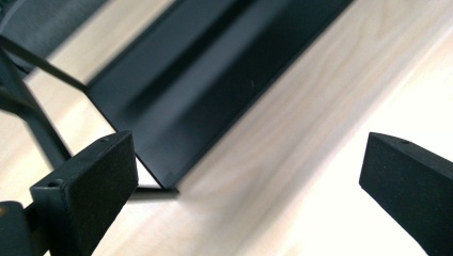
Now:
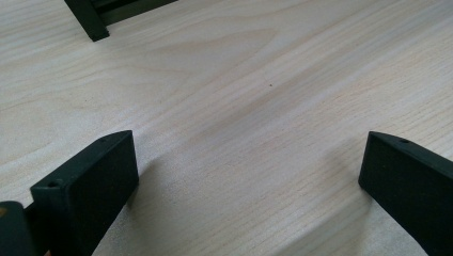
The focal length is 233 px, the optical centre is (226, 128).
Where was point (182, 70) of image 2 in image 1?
[213, 184]
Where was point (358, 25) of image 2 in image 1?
[314, 110]
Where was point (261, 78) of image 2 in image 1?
[261, 176]
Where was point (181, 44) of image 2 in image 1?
[205, 163]
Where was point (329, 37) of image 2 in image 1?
[297, 129]
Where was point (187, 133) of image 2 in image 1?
[231, 227]
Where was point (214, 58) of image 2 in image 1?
[229, 168]
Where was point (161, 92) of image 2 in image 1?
[207, 203]
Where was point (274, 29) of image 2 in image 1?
[259, 132]
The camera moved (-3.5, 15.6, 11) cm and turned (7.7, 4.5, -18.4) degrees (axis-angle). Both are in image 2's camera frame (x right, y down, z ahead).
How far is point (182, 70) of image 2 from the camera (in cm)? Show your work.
In image 1: (213, 184)
Lens distortion: small
Corrected for the turn = (213, 184) rotated by (-7.7, -4.5, 18.4) degrees = (171, 208)
Shift in y = 208 - 70 = 138 px
Pixels from centre = 208 - 128 = 80 px
Depth = (focal length * move down - pixels from centre * move ahead) / shift = (233 * 15.6 - 80 * 11) / 138 = (3634.8 - 880) / 138 = 2754.8 / 138 = 20.0 cm
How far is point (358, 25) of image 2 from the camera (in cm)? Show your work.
In image 1: (314, 110)
Lens distortion: small
Corrected for the turn = (314, 110) rotated by (-7.7, -4.5, 18.4) degrees = (291, 166)
Shift in y = 166 - 25 = 141 px
Pixels from centre = 166 - 128 = 38 px
Depth = (focal length * move down - pixels from centre * move ahead) / shift = (233 * 15.6 - 38 * 11) / 141 = (3634.8 - 418) / 141 = 3216.8 / 141 = 22.8 cm
